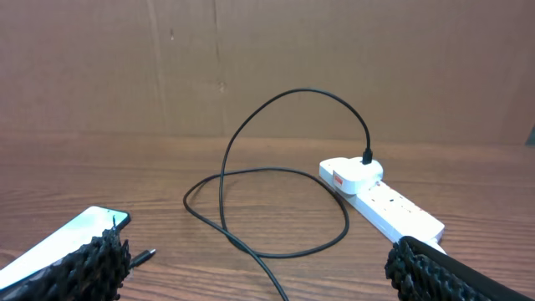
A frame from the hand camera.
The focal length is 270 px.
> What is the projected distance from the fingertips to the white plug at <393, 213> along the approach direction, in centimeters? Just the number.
21.1
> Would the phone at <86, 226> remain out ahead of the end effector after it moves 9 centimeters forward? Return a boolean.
true
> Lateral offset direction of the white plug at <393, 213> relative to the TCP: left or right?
right
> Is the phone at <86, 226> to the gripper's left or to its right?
left
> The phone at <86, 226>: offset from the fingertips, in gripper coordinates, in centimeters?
left by 24.2; down by 17.3; forward by 21.3
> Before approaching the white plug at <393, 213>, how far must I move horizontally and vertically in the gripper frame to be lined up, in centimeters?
right by 16.3; down by 14.8
